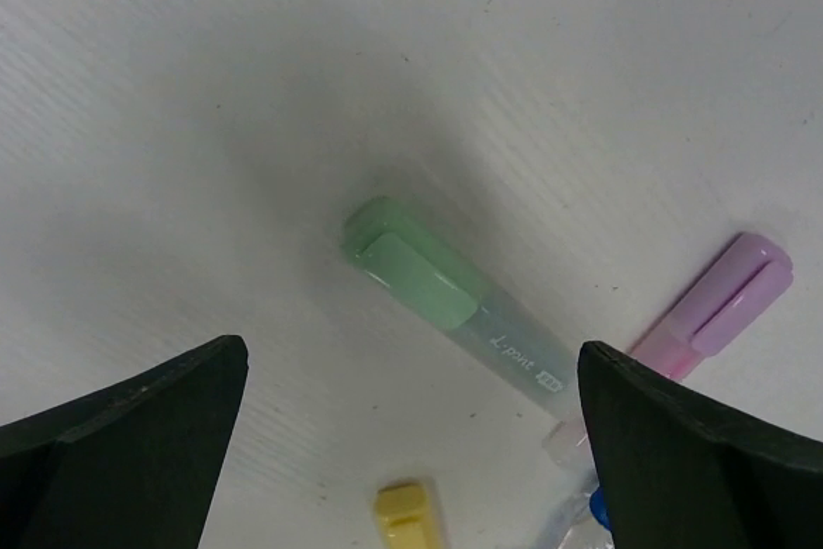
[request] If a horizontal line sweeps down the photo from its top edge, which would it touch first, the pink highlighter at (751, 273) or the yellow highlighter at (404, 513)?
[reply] The pink highlighter
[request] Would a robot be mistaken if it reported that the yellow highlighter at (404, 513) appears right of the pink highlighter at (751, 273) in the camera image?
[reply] Yes
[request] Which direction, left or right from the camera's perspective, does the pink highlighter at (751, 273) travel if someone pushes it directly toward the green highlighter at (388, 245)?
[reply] Left
